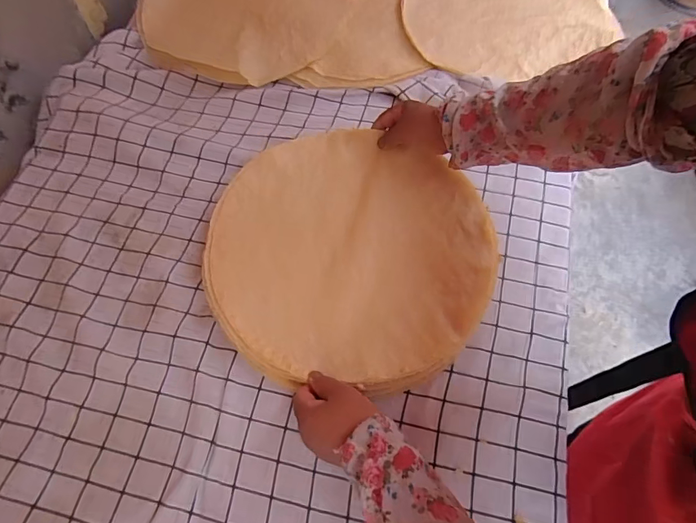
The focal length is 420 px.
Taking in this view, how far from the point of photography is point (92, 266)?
0.560 m

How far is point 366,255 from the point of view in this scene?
0.555 m

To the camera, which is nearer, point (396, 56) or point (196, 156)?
point (196, 156)

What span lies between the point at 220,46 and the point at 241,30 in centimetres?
4.8

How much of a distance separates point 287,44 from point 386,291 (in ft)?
1.572

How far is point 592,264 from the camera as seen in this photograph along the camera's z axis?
4.562 feet

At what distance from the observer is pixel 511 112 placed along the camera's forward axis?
446 millimetres

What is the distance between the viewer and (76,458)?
1.504ft

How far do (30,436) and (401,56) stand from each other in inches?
29.27

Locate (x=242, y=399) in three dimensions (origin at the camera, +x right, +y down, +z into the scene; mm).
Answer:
(-122, 159, 482)

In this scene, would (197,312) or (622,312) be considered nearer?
(197,312)

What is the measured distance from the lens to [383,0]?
29.92 inches

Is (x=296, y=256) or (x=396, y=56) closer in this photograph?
(x=296, y=256)

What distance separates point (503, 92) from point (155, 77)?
553mm

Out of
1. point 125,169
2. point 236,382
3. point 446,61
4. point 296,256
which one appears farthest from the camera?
point 446,61

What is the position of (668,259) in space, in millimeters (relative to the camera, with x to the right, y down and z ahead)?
(1047, -6, 1372)

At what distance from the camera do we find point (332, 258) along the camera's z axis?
55.1 centimetres

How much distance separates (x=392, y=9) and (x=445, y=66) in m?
0.159

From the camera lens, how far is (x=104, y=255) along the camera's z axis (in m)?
0.565

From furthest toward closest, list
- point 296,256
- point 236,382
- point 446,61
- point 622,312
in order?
point 622,312 → point 446,61 → point 296,256 → point 236,382

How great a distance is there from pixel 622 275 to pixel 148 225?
141.4 cm

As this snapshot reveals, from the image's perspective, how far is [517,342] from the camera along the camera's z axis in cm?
50.5

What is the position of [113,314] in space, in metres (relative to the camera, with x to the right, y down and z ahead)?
(-0.294, 0.067, 0.527)
